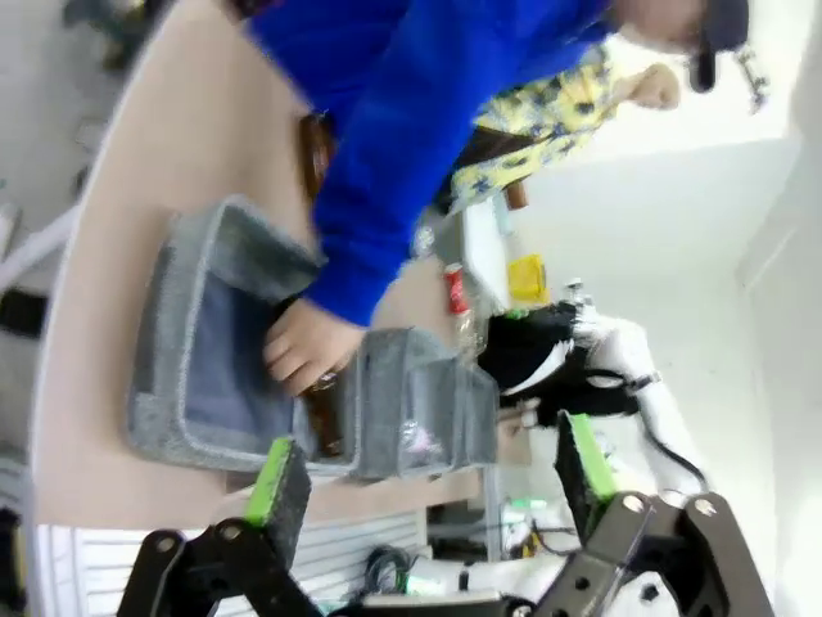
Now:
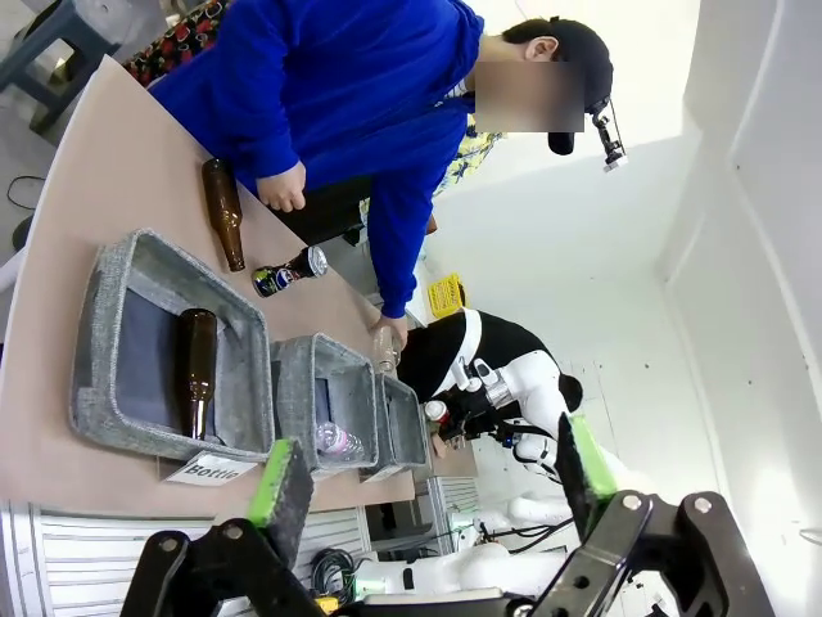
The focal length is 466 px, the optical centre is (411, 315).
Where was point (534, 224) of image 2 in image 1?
[624, 212]
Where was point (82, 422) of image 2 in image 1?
[139, 435]
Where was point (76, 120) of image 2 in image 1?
[150, 61]
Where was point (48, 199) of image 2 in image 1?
[110, 156]
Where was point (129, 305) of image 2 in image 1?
[206, 292]
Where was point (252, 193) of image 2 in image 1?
hidden
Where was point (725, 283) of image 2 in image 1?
[805, 300]
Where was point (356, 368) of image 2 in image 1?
[444, 362]
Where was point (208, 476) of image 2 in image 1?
hidden
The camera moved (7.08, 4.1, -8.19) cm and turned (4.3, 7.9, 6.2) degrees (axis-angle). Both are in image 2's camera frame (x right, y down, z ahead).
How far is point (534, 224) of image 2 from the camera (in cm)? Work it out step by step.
Same point in image 1: (624, 212)
Lens distortion: too large to triangulate
Depth ≈ 276.3 cm
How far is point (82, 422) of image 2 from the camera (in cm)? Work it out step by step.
Same point in image 1: (139, 435)
Lens distortion: too large to triangulate
Depth ≈ 36.4 cm
